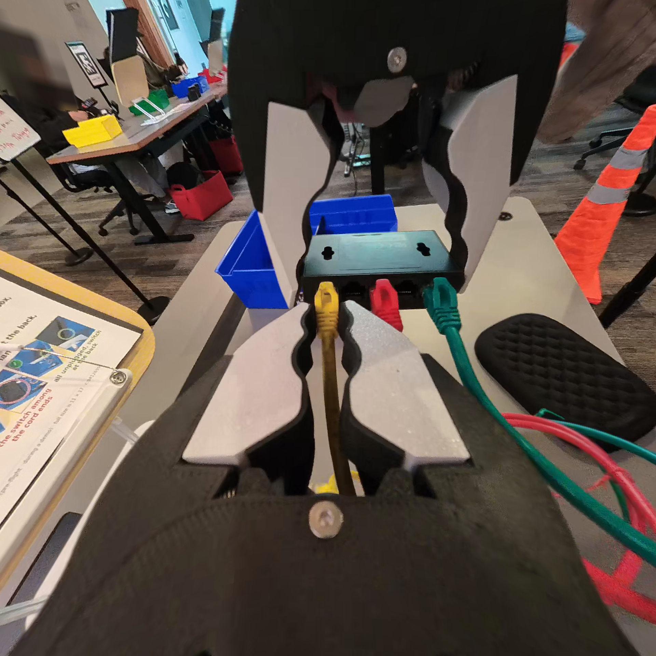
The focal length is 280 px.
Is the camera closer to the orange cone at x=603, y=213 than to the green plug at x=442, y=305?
No.
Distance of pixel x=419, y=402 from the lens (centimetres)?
Close to 7.6 centimetres.
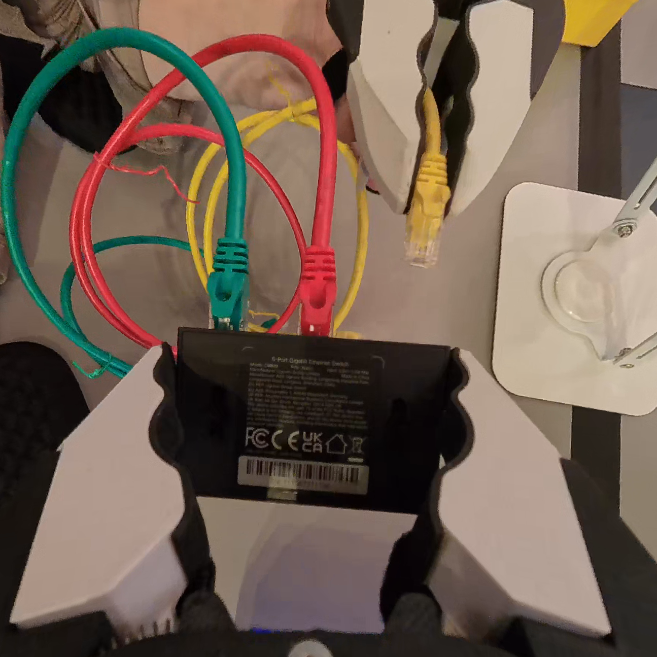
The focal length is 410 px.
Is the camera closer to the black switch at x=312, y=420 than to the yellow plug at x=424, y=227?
Yes.
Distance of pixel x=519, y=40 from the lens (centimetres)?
Close to 17.5 centimetres.
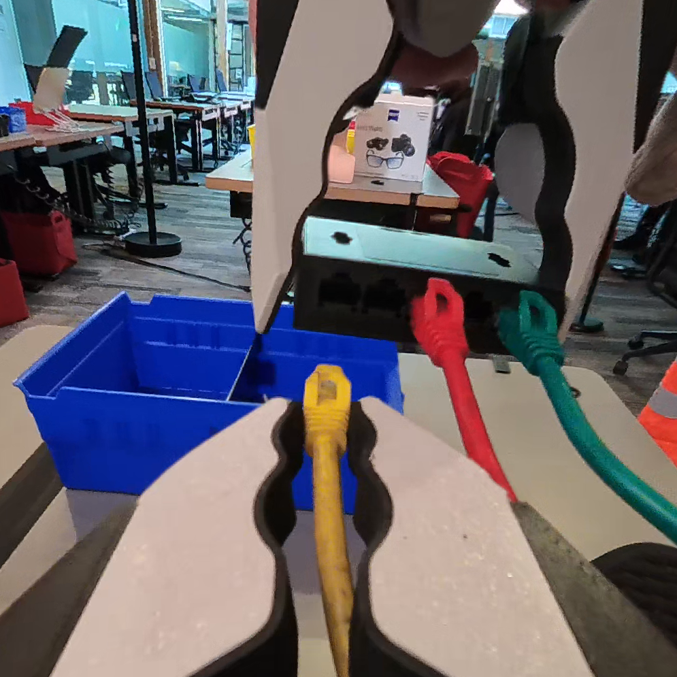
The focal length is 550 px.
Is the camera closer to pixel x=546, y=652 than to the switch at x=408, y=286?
Yes.
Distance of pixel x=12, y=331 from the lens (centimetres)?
Close to 250.3 centimetres.
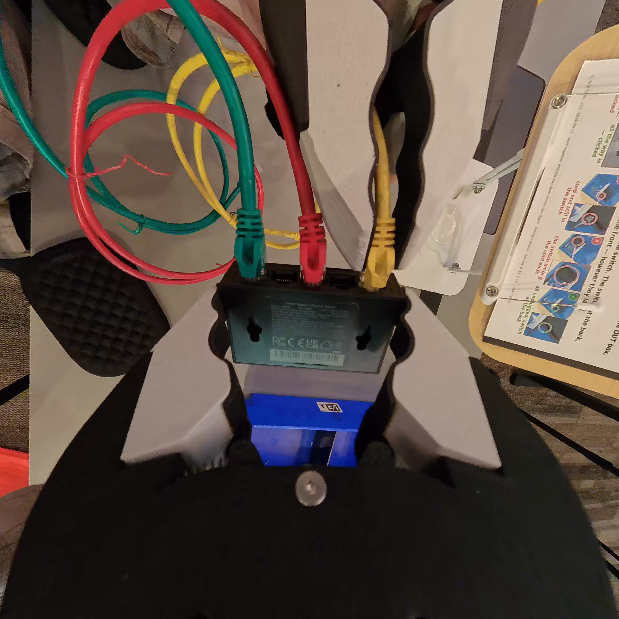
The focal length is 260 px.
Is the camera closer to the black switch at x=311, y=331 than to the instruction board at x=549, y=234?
Yes.
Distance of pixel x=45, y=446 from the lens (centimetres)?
Close to 38.2 centimetres.
